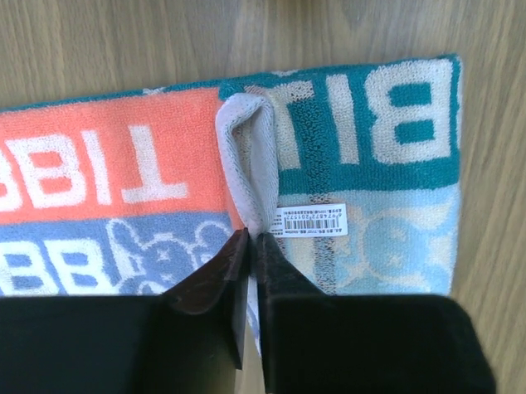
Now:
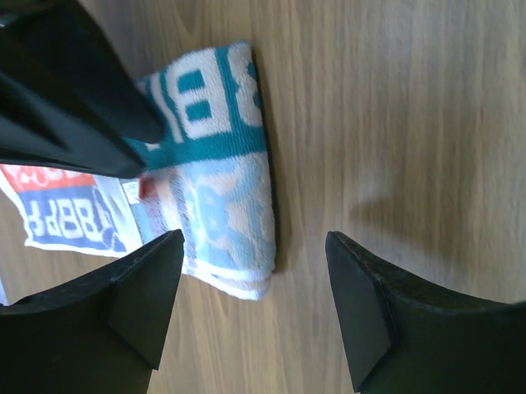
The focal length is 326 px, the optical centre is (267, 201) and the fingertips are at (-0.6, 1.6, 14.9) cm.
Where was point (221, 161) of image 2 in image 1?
[434, 191]
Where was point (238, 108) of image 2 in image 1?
[456, 131]
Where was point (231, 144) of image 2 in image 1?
[448, 172]
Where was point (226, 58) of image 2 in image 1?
[456, 74]
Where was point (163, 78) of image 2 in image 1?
[360, 84]
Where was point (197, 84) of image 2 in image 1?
[422, 99]
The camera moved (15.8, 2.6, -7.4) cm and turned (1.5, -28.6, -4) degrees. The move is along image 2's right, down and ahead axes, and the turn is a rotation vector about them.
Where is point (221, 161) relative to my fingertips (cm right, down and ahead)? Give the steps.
Match in image 1: (434, 191)
Lens distortion: small
Without the rotation = (434, 191) rotated by (-1.5, 28.6, 4) degrees = (745, 223)
Shift in x = 745 - 221 = 524 px
Pixels from centre = 745 - 267 = 478 px
Depth = (focal length * move right - pixels from centre * move ahead) / shift = (326 * 15.8 - 478 * (-7.4)) / 524 = (5150.8 - (-3537.2)) / 524 = 8688 / 524 = 16.6 cm
Right of the camera = (x - centre x) * depth / focal length = (221 - 267) * 16.6 / 326 = -2.3 cm
Down from the camera = (y - centre y) * depth / focal length = (161 - 201) * 16.6 / 326 = -2.0 cm
From the fingertips = (right, down, depth) - fingertips = (-2.3, -2.0, 16.6) - (-0.6, 1.6, 14.9) = (-1.7, -3.6, 1.7) cm
Between the fingers? no
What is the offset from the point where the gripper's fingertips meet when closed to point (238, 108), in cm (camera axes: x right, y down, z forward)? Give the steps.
Match in image 1: (456, 131)
Lens distortion: small
Without the rotation = (456, 131) rotated by (-1.5, 28.6, 4) degrees = (809, 127)
Shift in x = 809 - 238 = 571 px
Pixels from centre = 809 - 267 = 542 px
Depth = (focal length * move right - pixels from centre * move ahead) / shift = (326 * 15.8 - 542 * (-7.4)) / 571 = (5150.8 - (-4010.8)) / 571 = 9161.6 / 571 = 16.0 cm
Right of the camera = (x - centre x) * depth / focal length = (238 - 267) * 16.0 / 326 = -1.4 cm
Down from the camera = (y - centre y) * depth / focal length = (108 - 201) * 16.0 / 326 = -4.6 cm
From the fingertips = (right, down, depth) - fingertips = (-1.4, -4.6, 16.0) - (-0.6, 1.6, 14.9) = (-0.8, -6.2, 1.1) cm
Between the fingers? no
